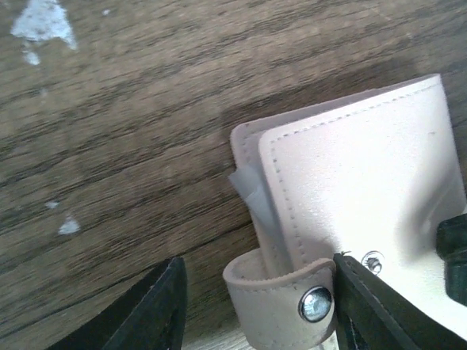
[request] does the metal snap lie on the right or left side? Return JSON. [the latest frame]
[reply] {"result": "right"}
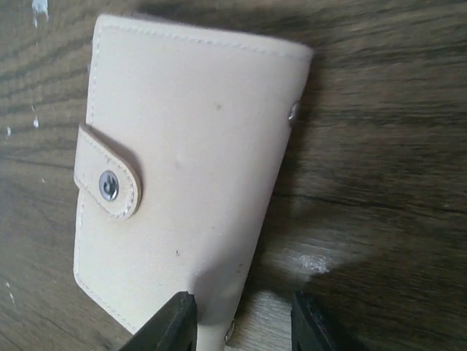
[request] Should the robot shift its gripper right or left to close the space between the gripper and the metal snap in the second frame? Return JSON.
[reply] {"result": "left"}
